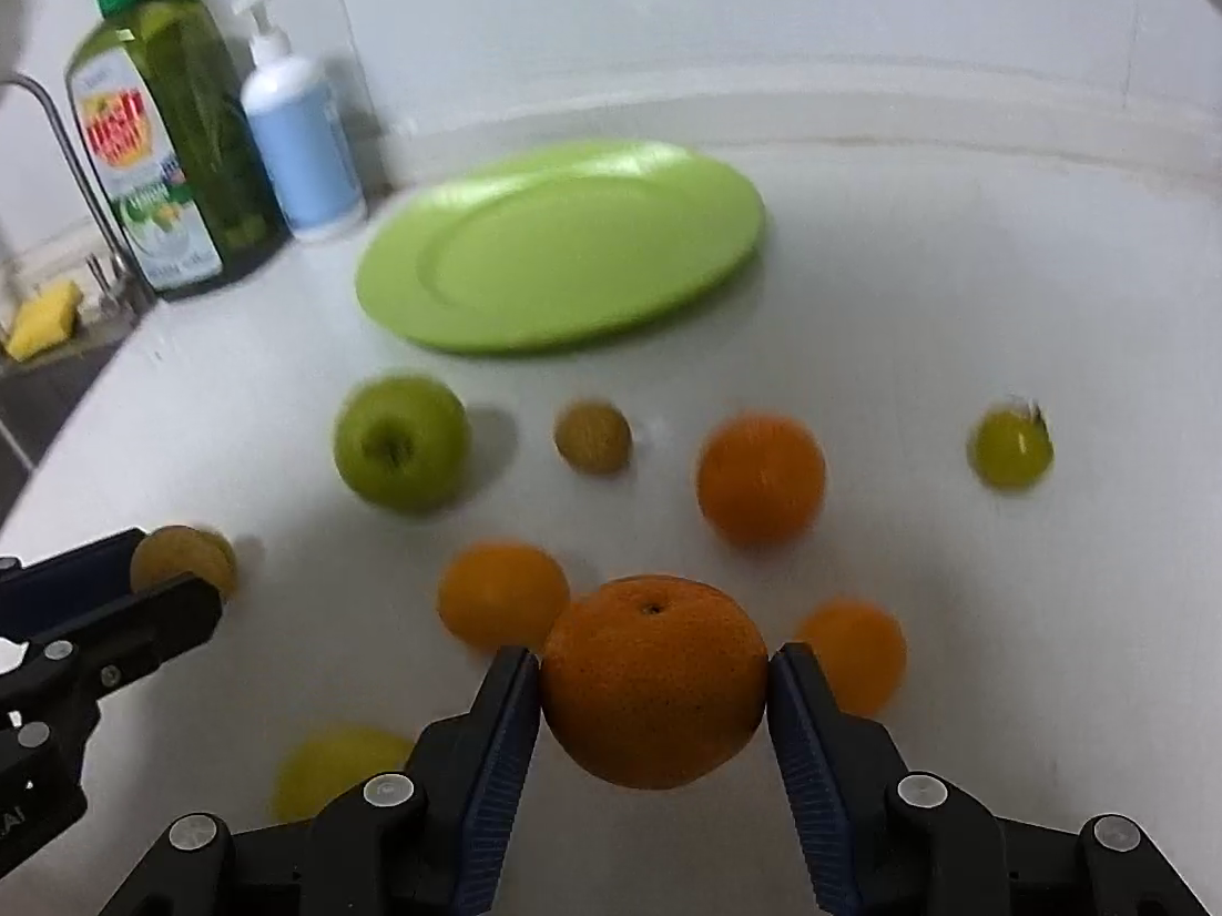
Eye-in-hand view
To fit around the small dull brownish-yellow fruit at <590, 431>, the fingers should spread 2.7 centimeters.
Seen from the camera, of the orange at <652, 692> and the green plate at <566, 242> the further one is the green plate.
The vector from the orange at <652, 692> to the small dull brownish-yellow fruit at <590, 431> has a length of 13.8 centimeters.
